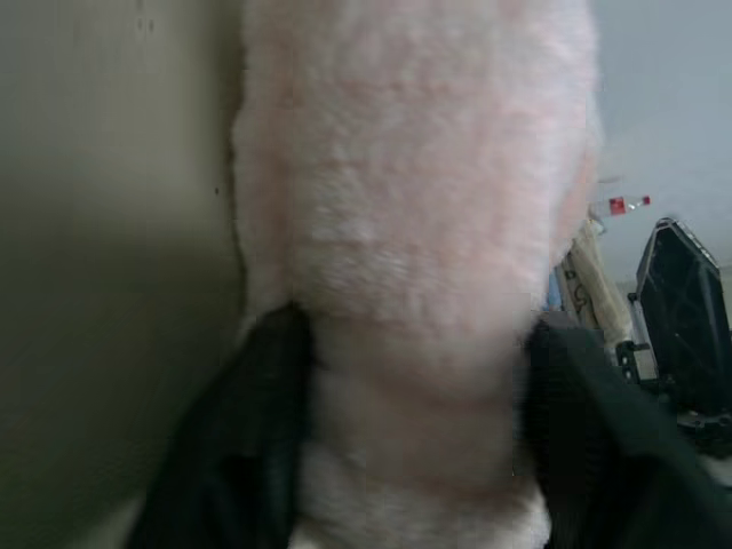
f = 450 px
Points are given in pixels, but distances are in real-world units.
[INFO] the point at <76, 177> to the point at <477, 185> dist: 2.5 inches
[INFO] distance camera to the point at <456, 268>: 2.8 inches
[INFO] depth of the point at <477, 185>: 2.7 inches
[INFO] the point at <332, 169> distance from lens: 2.8 inches
